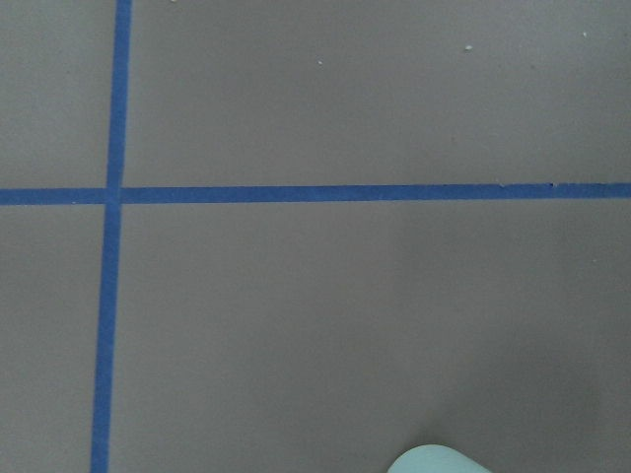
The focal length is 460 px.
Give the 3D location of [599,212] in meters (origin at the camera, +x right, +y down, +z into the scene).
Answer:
(0.181, -0.017, 0.290)

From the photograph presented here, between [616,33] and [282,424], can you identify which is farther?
[616,33]

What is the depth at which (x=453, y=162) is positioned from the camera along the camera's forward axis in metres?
0.29

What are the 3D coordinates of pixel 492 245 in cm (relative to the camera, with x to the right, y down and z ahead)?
(11.1, 0.5, 28.6)

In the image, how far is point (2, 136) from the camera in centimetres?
28.6

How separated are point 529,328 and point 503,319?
0.02 m

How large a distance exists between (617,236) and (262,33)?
0.26 meters

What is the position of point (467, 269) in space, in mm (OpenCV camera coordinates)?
(95, 19, 284)

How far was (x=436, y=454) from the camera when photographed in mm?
268

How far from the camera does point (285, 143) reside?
0.949 ft

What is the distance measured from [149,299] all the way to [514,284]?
0.736 ft

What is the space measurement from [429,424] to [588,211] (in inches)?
6.56

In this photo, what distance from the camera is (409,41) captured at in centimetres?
29.8

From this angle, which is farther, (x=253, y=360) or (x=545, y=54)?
(x=545, y=54)

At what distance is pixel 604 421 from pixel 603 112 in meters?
0.20

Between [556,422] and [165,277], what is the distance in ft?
0.83

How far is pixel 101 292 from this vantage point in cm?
27.8

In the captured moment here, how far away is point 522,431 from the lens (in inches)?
10.84

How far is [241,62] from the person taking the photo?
29.4 cm

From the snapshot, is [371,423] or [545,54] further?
[545,54]

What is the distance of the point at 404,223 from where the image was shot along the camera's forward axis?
0.29 metres
